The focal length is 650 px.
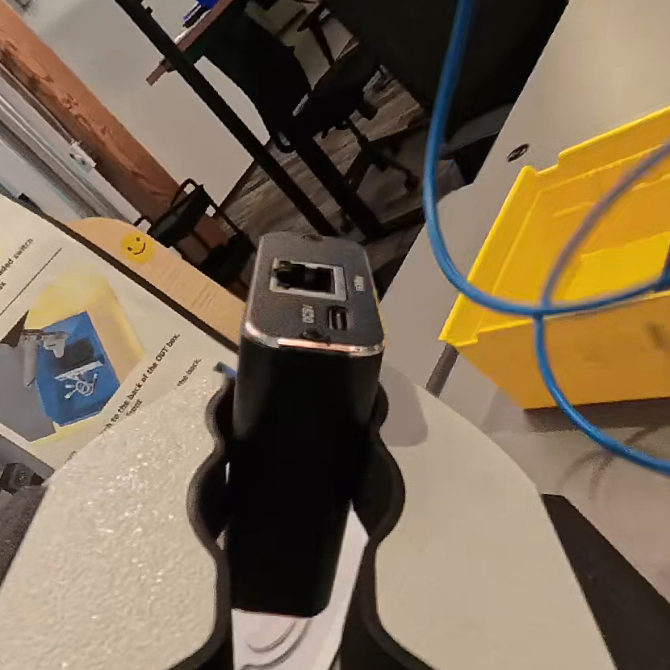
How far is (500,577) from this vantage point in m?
0.078

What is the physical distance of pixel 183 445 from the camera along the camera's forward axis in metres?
0.100

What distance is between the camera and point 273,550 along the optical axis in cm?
10.8

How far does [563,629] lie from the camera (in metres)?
0.072

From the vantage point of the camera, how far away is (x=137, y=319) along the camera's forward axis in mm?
467

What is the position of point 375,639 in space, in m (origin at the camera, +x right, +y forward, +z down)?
(0.004, 0.068, 0.034)

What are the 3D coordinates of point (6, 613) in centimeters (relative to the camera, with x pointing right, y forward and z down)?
(-3.8, 6.8, 3.2)

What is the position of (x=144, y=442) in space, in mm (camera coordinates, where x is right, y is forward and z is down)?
(-30, 100, 18)

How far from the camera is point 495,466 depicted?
0.099 m

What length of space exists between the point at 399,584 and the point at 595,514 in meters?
0.397

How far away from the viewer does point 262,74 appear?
2948 mm

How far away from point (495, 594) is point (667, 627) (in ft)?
0.063

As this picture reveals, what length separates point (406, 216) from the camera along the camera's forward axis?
9.232ft

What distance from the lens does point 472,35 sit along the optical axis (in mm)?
1528
